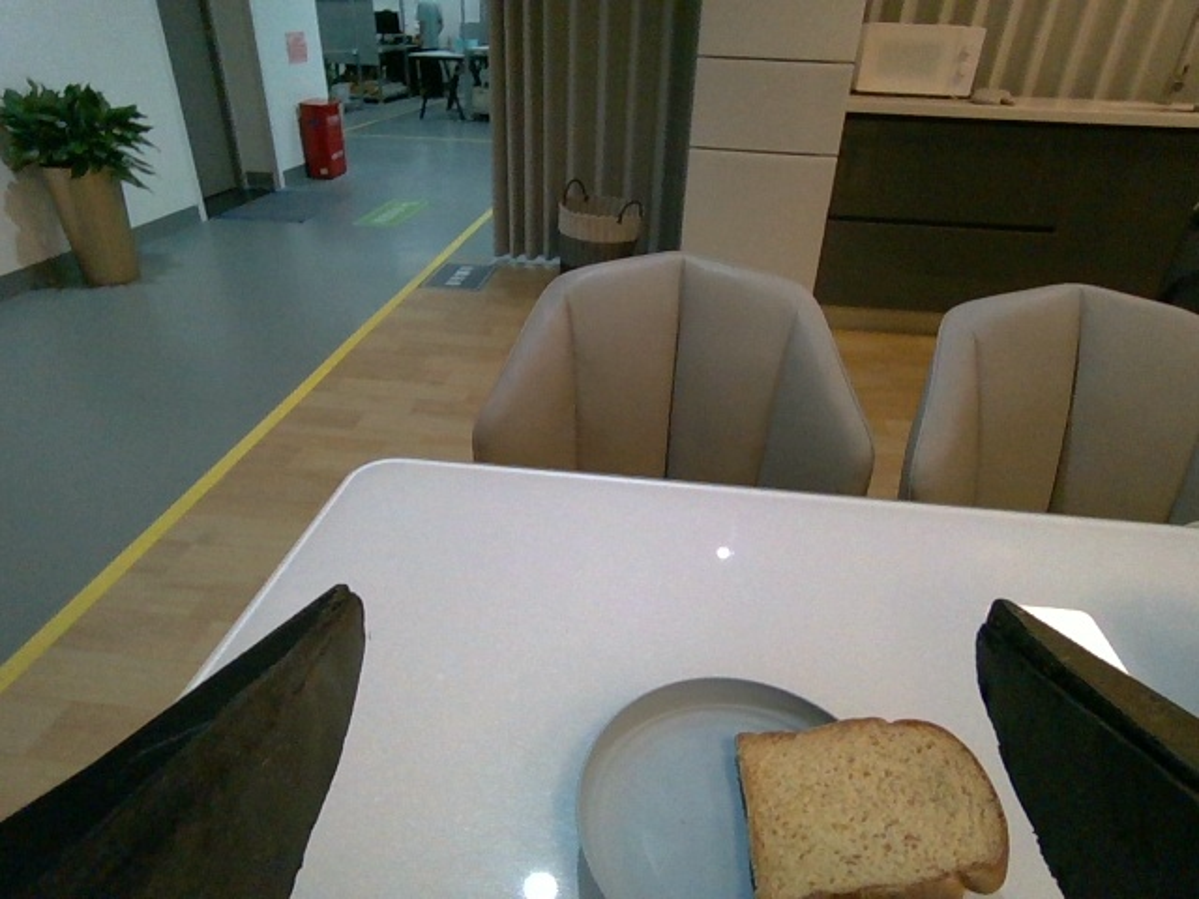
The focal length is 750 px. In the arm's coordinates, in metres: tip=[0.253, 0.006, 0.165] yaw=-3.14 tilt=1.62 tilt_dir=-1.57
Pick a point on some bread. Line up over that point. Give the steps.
Bread: pixel (864, 806)
Where the gripper would land: below the picture
Offset right in the picture ≈ 0.150 m
Offset up in the picture ≈ 0.202 m
Picture right, in the arm's axes = (cos(yaw), sin(yaw)) = (cos(-3.14), sin(-3.14)) = (-1.000, -0.002)
Picture up, in the arm's axes = (-sin(yaw), cos(yaw)) = (0.002, -1.000)
Move = offset right × picture right + offset up × picture up = 0.150 × (-1.000, -0.002) + 0.202 × (0.002, -1.000) = (-0.150, -0.202) m
Target = tip + move = (0.253, 0.006) + (-0.150, -0.202) = (0.103, -0.196) m
Distance to move = √((-0.150)² + (-0.202)²) = 0.252 m
Lined up already (within 0.02 m)? 0.252 ≥ 0.02, so no
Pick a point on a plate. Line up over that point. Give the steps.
Plate: pixel (664, 834)
Where the gripper would land: below the picture
Offset right in the picture ≈ 0.040 m
Offset up in the picture ≈ 0.211 m
Picture right, in the arm's axes = (cos(yaw), sin(yaw)) = (cos(-3.14), sin(-3.14)) = (-1.000, -0.002)
Picture up, in the arm's axes = (-sin(yaw), cos(yaw)) = (0.002, -1.000)
Move = offset right × picture right + offset up × picture up = 0.040 × (-1.000, -0.002) + 0.211 × (0.002, -1.000) = (-0.040, -0.211) m
Target = tip + move = (0.253, 0.006) + (-0.040, -0.211) = (0.213, -0.205) m
Distance to move = √((-0.040)² + (-0.211)²) = 0.215 m
Lined up already (within 0.02 m)? 0.215 ≥ 0.02, so no
